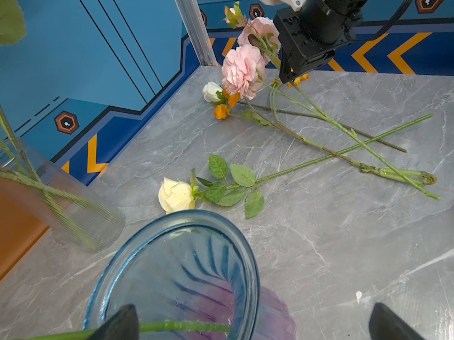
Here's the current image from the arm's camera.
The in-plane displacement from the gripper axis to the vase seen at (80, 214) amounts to 287 mm left and 138 mm down.
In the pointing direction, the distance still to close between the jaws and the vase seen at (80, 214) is 276 mm.
